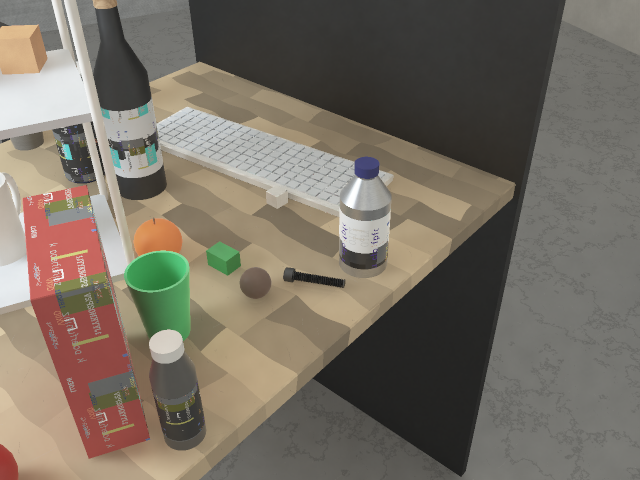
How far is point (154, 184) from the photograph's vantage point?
3.369 ft

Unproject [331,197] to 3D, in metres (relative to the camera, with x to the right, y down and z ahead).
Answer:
(0.017, -0.063, 1.002)

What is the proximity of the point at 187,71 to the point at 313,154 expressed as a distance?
45.6cm

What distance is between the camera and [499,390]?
173.4cm

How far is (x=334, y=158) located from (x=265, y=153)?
0.374 feet

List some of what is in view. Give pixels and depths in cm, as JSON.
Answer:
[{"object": "block", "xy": [21, 49], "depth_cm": 80.6}]

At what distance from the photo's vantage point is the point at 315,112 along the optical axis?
1.254 meters

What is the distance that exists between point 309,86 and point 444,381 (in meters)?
0.664

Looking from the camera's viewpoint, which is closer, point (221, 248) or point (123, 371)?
point (123, 371)

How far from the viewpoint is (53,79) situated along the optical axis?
81.0cm

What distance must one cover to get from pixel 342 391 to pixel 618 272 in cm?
99.6

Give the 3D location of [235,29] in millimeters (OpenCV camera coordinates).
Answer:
(-165, -412, 1321)

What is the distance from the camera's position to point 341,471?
1.552m

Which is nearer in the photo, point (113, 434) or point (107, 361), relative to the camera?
point (107, 361)

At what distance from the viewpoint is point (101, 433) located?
0.656 metres

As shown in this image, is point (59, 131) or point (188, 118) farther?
point (188, 118)

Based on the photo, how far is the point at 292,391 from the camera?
2.499ft

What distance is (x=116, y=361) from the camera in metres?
0.610
